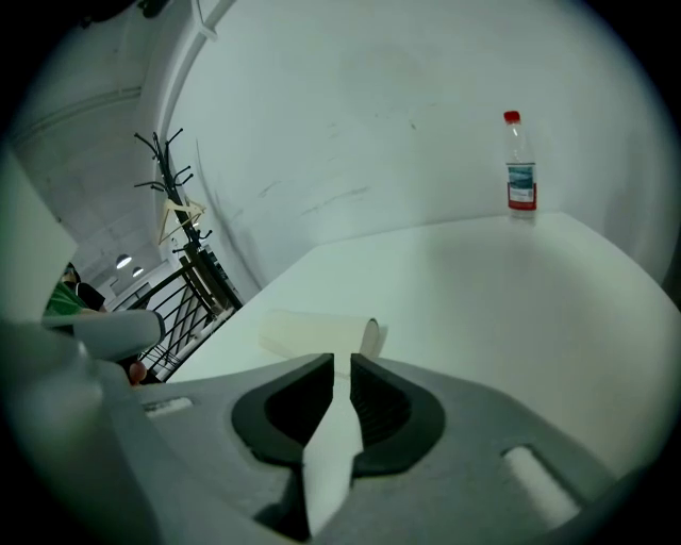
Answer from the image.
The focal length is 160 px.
the dark railing @ (198, 303) / the surface at (442, 311) distance:
3.802 metres.
measured depth of the dark railing @ (198, 303):
2.526 metres.
camera range to the surface at (353, 128):
0.362 metres.
measured depth of the surface at (468, 263):
0.225 metres.
